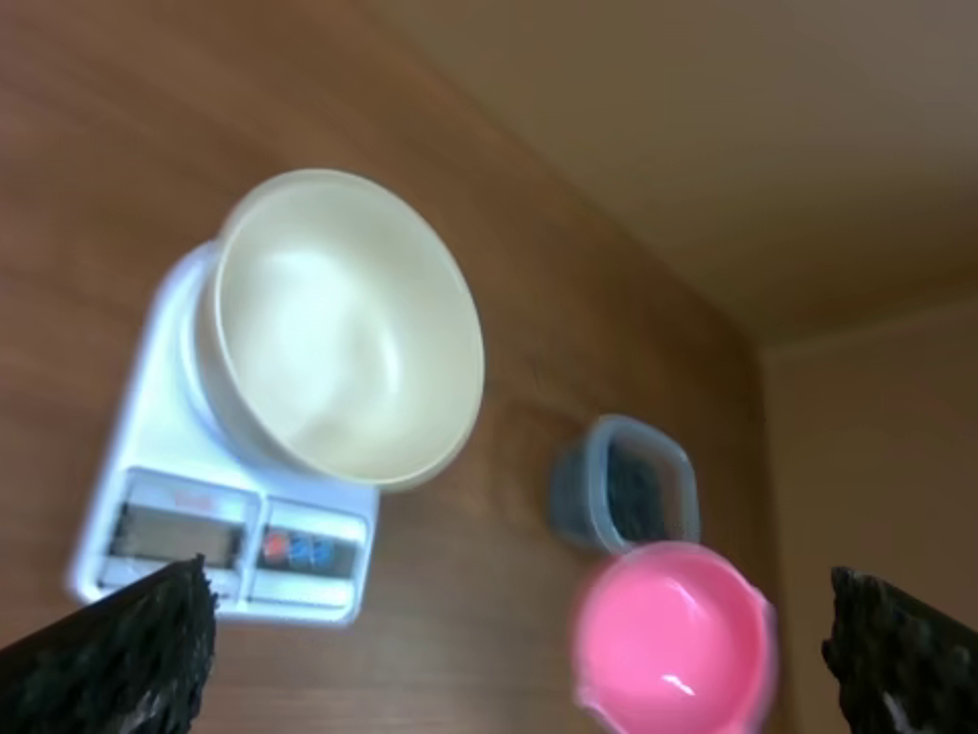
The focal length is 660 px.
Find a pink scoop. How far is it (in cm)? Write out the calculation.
Location: (685, 684)
Edge pixels: (575, 638), (773, 638)
Apparent size = 773 − 575 = 198 px
Actual size ≈ 7.8 cm
Distance = focal length × actual size ÷ apparent size = 660 × 7.8 ÷ 198 = 26.0 cm
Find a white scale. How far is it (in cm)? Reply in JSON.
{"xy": [278, 522], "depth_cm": 36.5}
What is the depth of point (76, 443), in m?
0.319
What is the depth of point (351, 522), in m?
0.401
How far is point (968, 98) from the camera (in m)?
0.603
